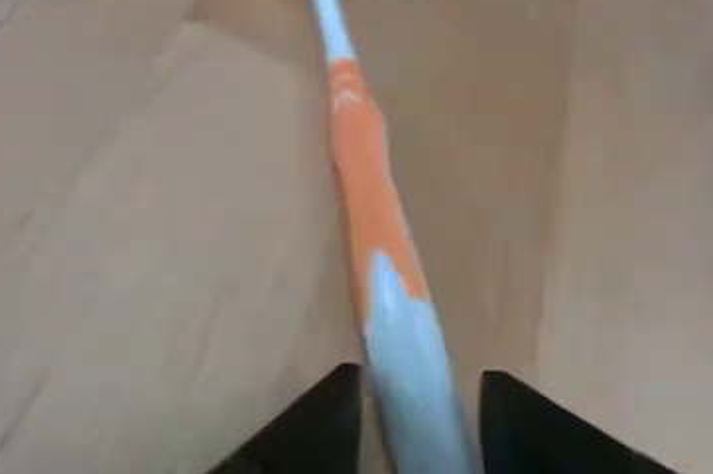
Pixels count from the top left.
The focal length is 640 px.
**Let me know the depth of the white-and-orange toothbrush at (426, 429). Measure in inches.**
Approximately 3 inches.

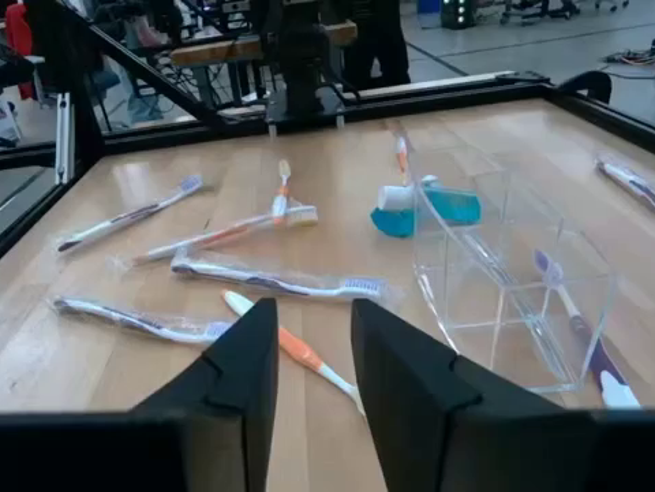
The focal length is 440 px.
**Let me know the depth of the brush at (617, 395). Measure in inches.**
Approximately 9 inches.

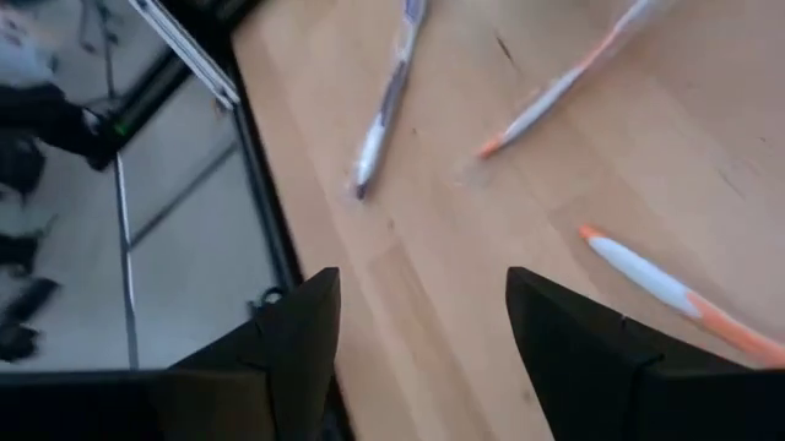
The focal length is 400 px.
**Let me know the depth of the orange-and-white toothbrush at (664, 287). Measure in inches.**
Approximately 8 inches.

